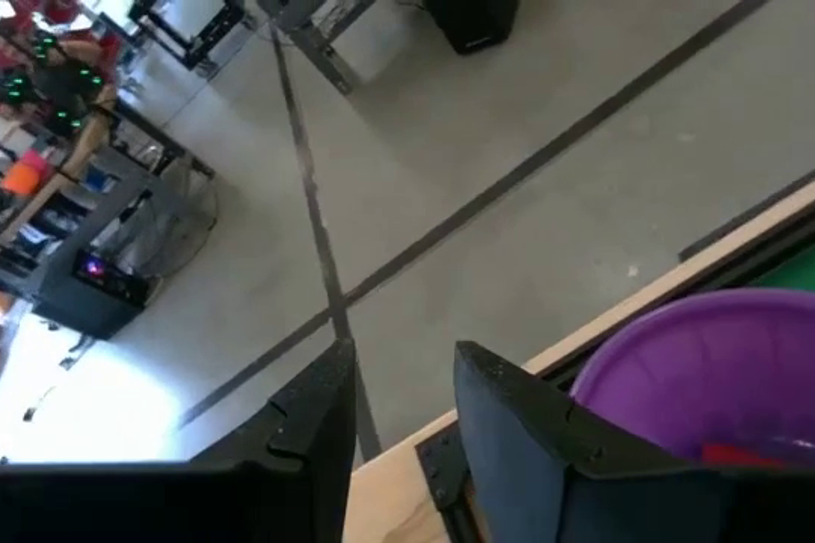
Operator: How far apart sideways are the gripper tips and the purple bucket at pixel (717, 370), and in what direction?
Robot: 0.196 meters to the right, roughly.
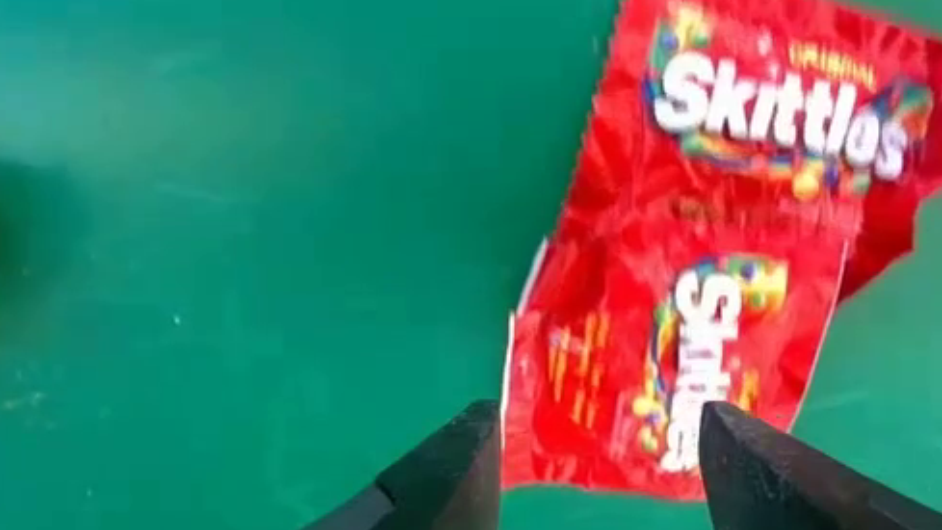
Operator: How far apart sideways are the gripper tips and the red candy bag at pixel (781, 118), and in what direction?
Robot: 0.037 meters to the right, roughly.
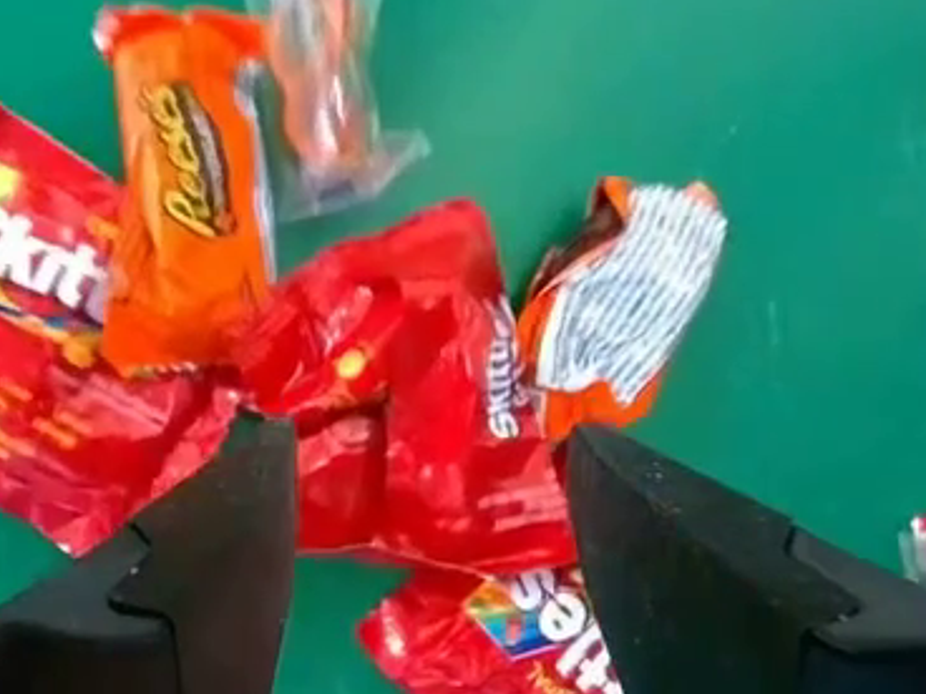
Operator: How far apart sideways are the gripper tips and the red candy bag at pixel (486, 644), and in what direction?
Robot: 0.016 meters to the right, roughly.
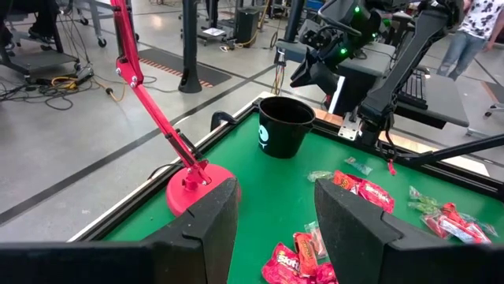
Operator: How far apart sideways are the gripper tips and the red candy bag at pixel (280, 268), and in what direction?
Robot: 0.032 meters to the right, roughly.
